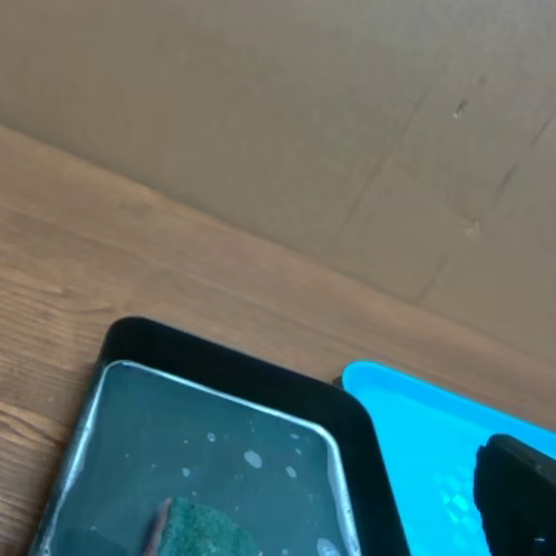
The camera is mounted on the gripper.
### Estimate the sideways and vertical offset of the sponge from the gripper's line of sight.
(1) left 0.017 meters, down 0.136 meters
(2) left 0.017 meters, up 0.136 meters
(1) left 0.017 meters, down 0.136 meters

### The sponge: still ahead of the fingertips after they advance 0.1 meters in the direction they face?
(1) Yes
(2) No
(2) No

